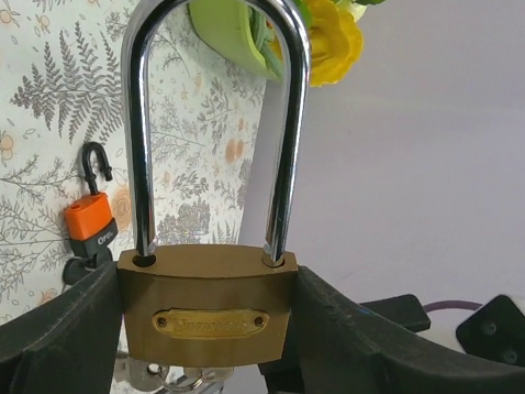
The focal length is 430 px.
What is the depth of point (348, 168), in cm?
74.2
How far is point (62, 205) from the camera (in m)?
0.349
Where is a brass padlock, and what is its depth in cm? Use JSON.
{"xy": [203, 305], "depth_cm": 13.8}
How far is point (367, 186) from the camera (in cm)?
72.9
